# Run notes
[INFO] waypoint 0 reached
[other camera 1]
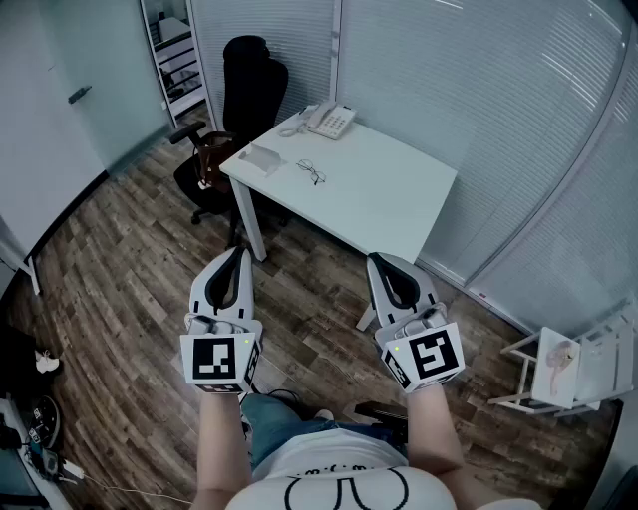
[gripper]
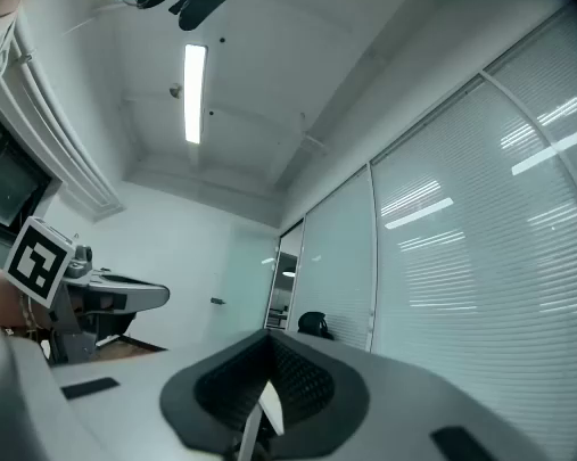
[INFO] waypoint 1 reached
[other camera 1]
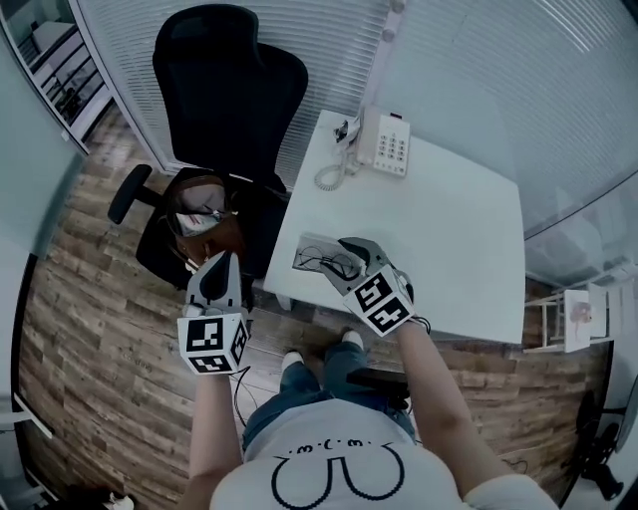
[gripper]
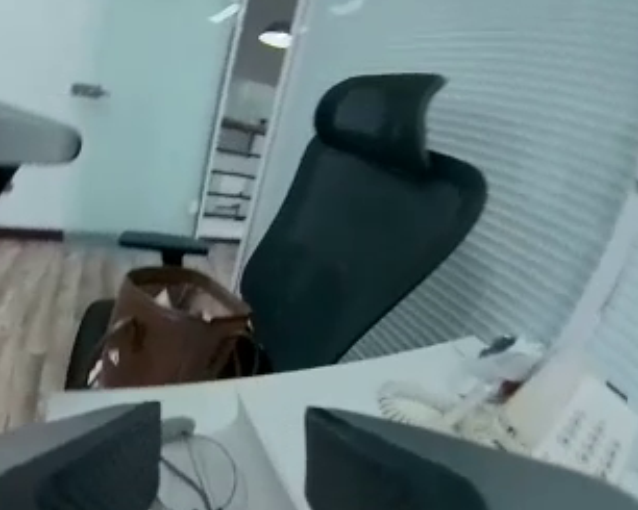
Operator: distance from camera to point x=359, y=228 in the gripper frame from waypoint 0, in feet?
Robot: 4.4ft.
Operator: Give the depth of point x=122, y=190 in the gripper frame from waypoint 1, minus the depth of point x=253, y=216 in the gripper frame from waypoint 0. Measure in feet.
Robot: -4.6ft.
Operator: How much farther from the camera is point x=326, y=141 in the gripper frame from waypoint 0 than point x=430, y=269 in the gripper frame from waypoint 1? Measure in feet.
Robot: 6.5ft.
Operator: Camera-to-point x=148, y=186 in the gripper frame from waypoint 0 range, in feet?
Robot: 8.2ft.
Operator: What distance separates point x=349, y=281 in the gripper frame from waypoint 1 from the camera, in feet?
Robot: 1.9ft.
